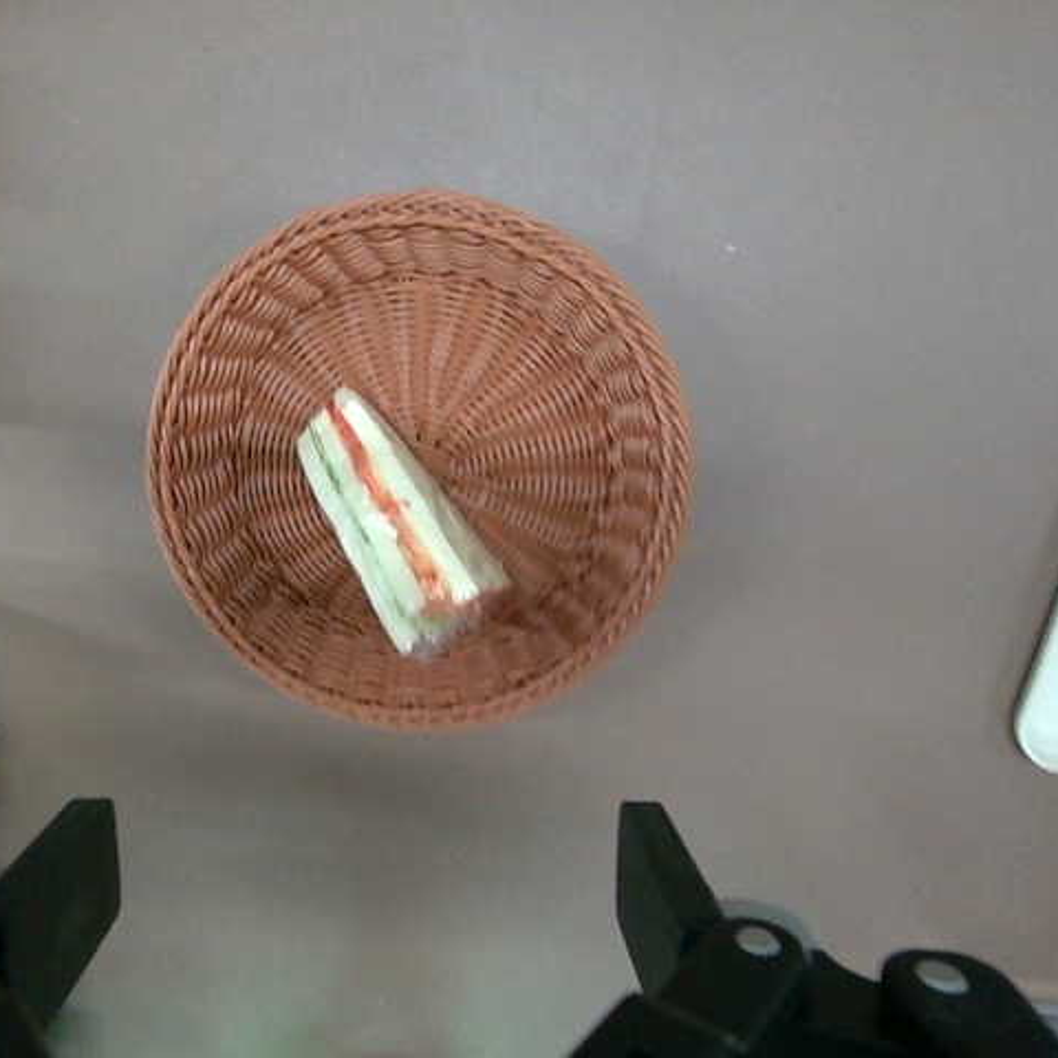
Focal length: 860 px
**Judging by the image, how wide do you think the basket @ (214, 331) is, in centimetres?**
28.9 centimetres

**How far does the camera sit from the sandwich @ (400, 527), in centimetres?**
42.2 centimetres

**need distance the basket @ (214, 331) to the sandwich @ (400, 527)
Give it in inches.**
5.7 inches

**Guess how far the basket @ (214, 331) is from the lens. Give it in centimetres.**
44.6 centimetres

